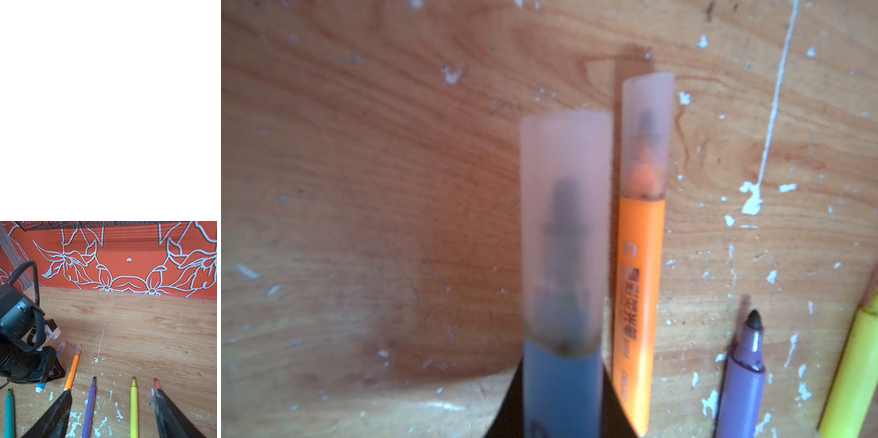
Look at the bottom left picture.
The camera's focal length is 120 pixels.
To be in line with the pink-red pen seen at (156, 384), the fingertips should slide 4.3 inches to the right.
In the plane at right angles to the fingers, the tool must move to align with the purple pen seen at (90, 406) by 1.9 inches to the left and 7.4 inches down.
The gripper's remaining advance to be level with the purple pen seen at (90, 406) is 4.2 inches.
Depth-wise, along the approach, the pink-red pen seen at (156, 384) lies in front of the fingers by 5.6 inches.
